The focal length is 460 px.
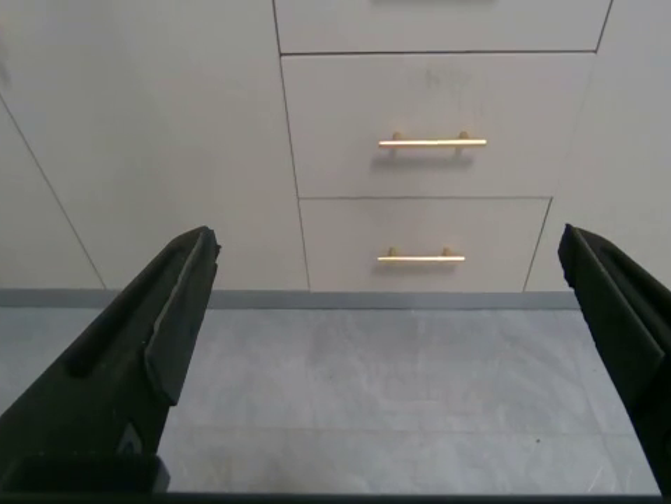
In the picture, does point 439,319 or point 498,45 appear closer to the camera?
point 498,45

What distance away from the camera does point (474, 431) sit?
0.724m

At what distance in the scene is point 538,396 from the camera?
75.5 centimetres

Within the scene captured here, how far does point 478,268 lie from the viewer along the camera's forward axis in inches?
30.52

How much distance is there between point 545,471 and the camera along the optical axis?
671 millimetres

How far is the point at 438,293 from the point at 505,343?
155 millimetres

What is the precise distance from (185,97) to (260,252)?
289 millimetres

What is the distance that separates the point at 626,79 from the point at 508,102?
0.147 m

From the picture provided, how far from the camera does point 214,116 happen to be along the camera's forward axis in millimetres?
637

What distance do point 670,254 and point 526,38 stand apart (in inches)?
18.71

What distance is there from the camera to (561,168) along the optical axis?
642 millimetres

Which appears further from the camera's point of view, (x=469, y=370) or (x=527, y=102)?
(x=469, y=370)

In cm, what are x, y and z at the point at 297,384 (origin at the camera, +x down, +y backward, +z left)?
(23.9, -82.4, 6.7)

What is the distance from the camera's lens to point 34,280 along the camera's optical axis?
2.940ft

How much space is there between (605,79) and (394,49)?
0.890 feet

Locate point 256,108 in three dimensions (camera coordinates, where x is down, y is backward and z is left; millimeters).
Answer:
(-195, -624, 106)

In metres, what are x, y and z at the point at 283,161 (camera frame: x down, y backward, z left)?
(-0.133, -0.677, 0.076)

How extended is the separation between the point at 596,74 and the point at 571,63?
1.51 inches

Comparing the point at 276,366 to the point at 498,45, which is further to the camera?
the point at 276,366

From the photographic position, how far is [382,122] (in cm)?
62.0

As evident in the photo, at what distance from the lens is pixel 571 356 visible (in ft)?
2.643
